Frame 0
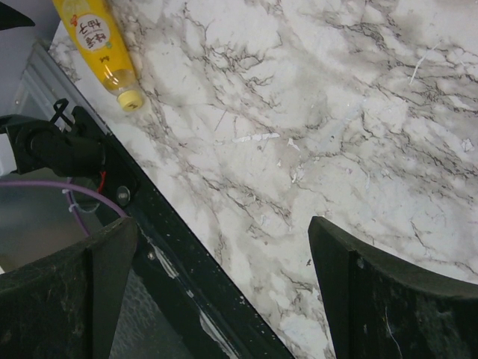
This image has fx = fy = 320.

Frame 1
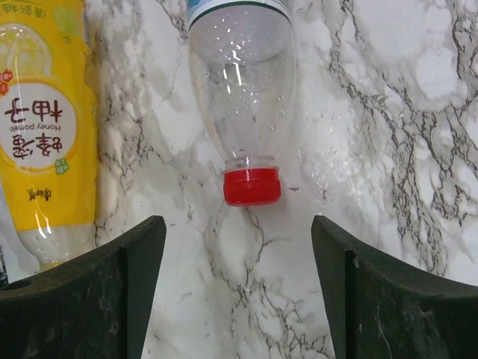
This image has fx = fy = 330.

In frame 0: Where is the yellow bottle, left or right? left
